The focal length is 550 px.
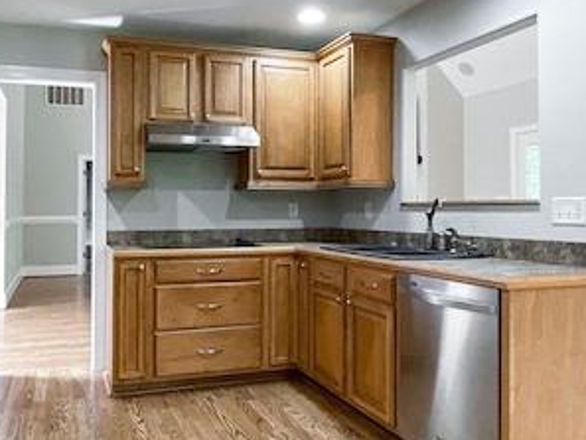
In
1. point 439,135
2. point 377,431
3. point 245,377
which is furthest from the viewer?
point 439,135

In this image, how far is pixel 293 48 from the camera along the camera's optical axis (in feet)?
14.6

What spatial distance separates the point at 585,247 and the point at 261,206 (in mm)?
2362

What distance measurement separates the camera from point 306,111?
4.09 m

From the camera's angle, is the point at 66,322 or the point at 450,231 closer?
the point at 450,231

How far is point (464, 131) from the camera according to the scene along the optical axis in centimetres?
468

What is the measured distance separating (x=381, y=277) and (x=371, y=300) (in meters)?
0.17

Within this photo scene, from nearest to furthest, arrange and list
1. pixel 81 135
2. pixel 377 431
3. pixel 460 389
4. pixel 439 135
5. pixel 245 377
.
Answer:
pixel 460 389 < pixel 377 431 < pixel 245 377 < pixel 439 135 < pixel 81 135

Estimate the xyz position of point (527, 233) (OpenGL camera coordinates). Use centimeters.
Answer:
(108, -7, -276)

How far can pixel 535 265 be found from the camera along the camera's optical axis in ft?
8.37

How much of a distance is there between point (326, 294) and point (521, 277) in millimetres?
1408

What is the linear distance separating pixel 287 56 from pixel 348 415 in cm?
246

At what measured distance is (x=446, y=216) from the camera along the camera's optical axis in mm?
3331

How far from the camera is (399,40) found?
3.81 meters

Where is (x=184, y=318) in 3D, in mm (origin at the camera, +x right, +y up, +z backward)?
(-693, -616, -3373)

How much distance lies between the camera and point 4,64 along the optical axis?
3575 mm

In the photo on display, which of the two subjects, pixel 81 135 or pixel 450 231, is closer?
pixel 450 231

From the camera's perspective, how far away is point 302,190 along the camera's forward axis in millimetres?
4260

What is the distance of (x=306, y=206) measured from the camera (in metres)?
4.50

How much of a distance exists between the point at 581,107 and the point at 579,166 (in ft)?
0.82

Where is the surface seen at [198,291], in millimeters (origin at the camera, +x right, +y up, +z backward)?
(-611, -446, -3405)

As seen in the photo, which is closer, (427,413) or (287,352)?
(427,413)

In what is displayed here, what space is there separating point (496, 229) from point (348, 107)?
1.32m
